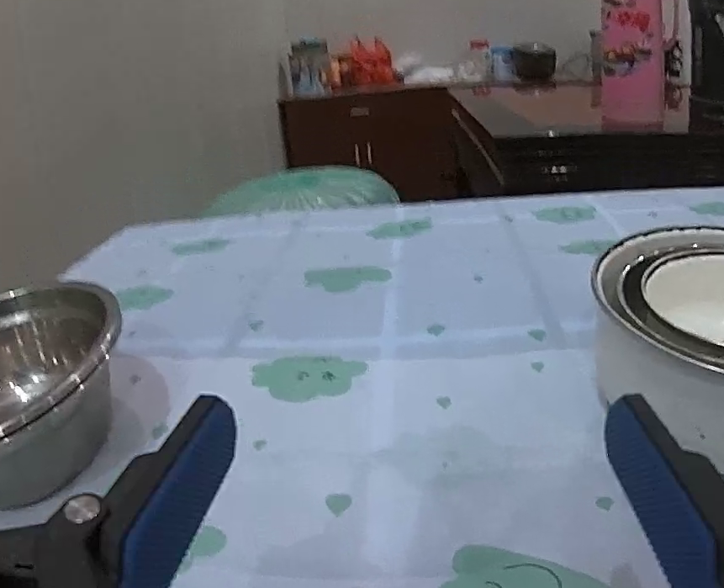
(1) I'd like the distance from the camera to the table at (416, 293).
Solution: Approximately 37.6 cm.
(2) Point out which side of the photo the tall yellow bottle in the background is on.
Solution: The tall bottle is pink, on the right.
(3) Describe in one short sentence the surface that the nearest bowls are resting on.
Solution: They are on a table covered with a white cloth that has a green pattern.
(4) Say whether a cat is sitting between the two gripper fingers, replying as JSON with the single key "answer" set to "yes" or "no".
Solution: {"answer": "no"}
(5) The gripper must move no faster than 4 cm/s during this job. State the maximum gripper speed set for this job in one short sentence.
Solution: The maximum gripper speed is 4 cm/s.
